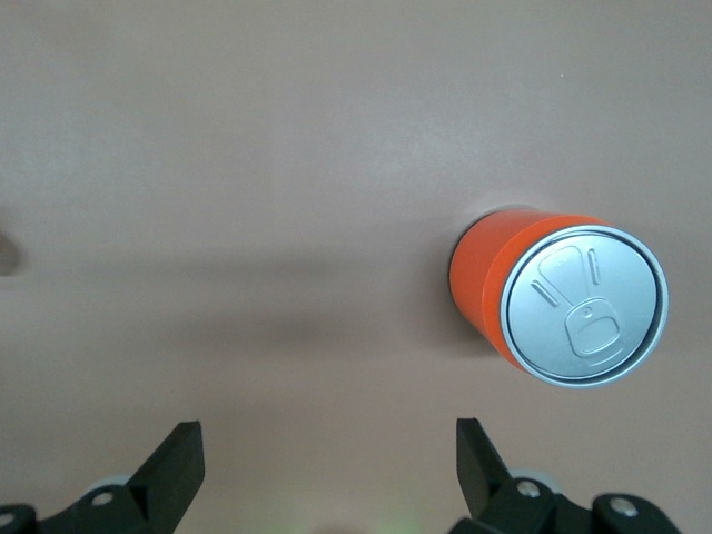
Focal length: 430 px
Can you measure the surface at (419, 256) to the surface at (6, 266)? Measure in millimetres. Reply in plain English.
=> Straight-line distance, the surface at (419, 256) to the surface at (6, 266): 604 millimetres.
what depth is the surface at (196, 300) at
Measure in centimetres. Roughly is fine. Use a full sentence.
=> Along the camera's viewing axis, the surface at (196, 300) is 63 centimetres out.
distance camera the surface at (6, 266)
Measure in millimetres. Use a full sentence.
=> The surface at (6, 266) has a depth from the camera of 625 millimetres.
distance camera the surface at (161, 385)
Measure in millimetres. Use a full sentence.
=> The camera is separated from the surface at (161, 385) by 657 millimetres.
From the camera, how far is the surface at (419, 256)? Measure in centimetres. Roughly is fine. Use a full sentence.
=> From the viewpoint of this photo, the surface at (419, 256) is 62 centimetres away.
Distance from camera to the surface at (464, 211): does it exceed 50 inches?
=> Nope
